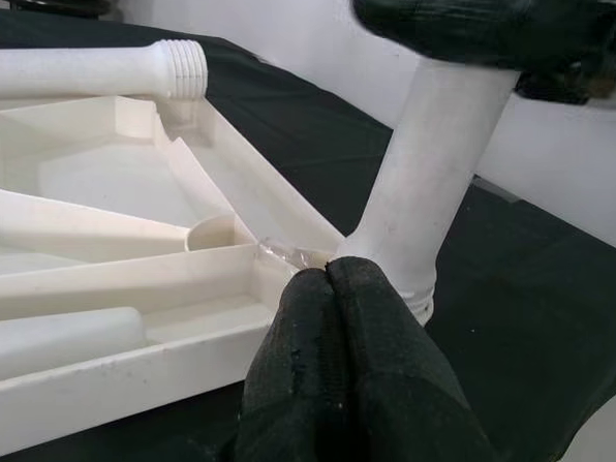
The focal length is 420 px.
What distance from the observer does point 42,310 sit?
190 millimetres

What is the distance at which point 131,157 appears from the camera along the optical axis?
361mm

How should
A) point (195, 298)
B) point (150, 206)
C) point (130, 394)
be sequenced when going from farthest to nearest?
point (150, 206), point (195, 298), point (130, 394)

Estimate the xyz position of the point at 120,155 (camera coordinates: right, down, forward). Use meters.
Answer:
(-0.160, -0.064, 0.361)

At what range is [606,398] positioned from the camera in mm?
268

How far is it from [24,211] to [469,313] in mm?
291

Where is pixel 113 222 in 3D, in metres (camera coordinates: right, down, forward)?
(-0.107, -0.004, 0.232)

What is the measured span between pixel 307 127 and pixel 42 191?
1.126 ft

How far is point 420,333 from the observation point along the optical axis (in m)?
0.070

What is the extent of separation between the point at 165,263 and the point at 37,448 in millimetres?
91

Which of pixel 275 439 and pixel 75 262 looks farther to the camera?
pixel 75 262

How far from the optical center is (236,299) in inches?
9.53

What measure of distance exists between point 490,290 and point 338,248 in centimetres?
17.3

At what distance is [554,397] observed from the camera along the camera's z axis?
0.837 ft

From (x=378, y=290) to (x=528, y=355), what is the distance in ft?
0.833

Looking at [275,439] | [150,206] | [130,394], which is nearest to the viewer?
[275,439]

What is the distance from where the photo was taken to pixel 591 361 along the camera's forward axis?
0.291 m

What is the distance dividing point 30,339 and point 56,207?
90mm

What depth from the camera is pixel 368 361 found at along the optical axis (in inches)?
2.48

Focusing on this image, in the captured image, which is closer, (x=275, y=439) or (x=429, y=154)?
(x=275, y=439)

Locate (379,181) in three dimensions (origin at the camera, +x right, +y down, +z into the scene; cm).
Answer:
(3.4, -2.3, 20.1)

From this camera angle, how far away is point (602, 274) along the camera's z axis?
0.402 meters

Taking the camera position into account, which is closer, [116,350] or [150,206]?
[116,350]
